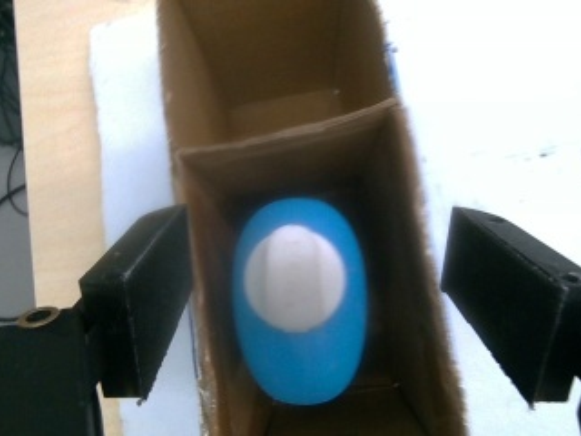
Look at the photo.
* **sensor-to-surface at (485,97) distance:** 0.330 m.
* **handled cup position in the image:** Not in frame.
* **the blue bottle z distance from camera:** 0.126 m.
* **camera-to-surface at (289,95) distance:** 0.331 m.
